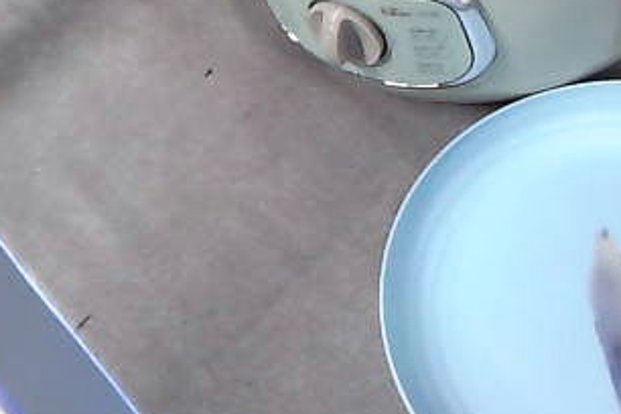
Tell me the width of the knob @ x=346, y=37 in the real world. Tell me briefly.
3 cm or so.
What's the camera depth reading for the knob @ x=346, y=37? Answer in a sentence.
I'd say 40 cm.
